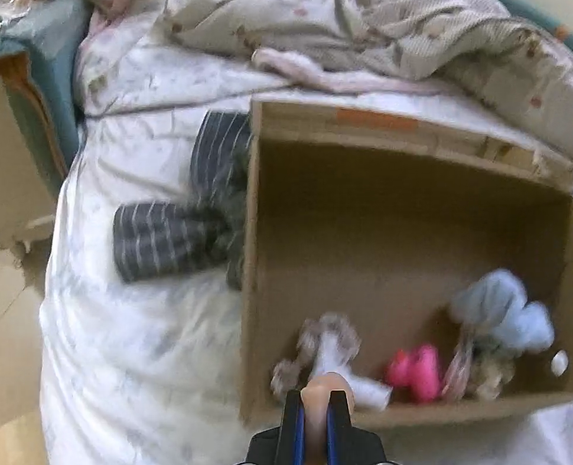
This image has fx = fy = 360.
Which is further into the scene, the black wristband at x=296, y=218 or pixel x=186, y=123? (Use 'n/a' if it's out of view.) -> n/a
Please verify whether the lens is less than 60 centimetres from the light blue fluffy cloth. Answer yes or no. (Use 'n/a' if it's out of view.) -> Yes
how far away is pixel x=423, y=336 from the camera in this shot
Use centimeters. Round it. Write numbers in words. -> Thirty centimetres
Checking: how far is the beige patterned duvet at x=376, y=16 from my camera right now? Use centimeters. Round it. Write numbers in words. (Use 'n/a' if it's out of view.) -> Sixty-eight centimetres
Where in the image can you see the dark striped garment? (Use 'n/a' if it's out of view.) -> x=175, y=233
